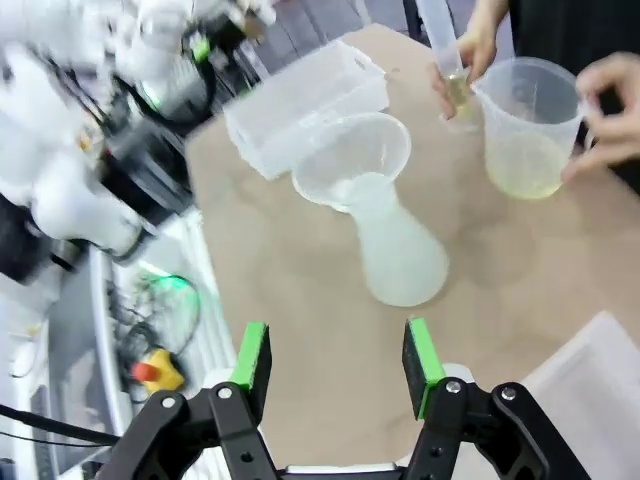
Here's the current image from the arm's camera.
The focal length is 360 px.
From where this photo was taken, how far away is the point at (417, 261)? A rough figure will do.
372 millimetres.
Compare the point at (223, 33) with the point at (627, 323): which one is closer to the camera?
The point at (627, 323).
Is the point at (396, 243) at a shallower depth than the point at (218, 461)? True or false?
True.
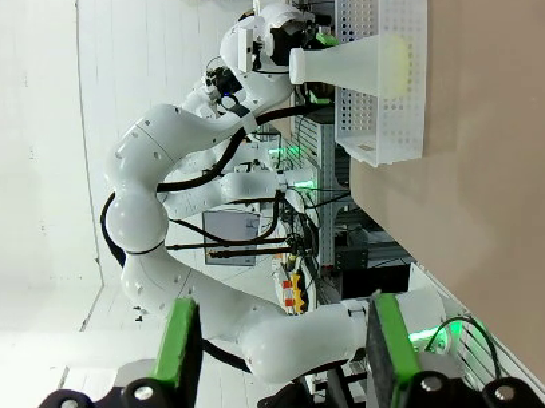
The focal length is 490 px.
From where this photo was taken, how far away is the point at (339, 225)? A rough figure will do.
2130 millimetres.
Compare the point at (90, 84) with the point at (82, 373): which one is closer to the camera?
The point at (82, 373).
Is the point at (272, 66) at a shallower depth than the point at (76, 361)? True or false?
True.
